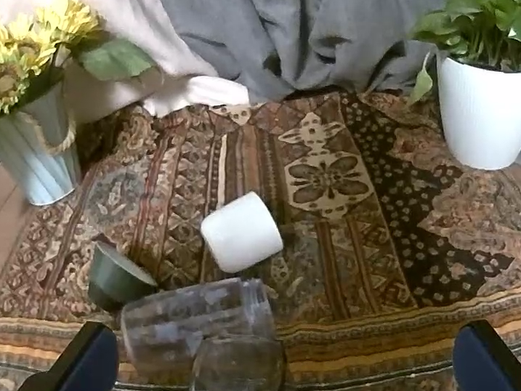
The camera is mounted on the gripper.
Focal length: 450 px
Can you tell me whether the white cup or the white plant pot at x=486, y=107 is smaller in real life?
the white cup
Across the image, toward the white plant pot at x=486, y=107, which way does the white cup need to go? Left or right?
right
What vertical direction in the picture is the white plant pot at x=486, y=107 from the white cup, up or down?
up
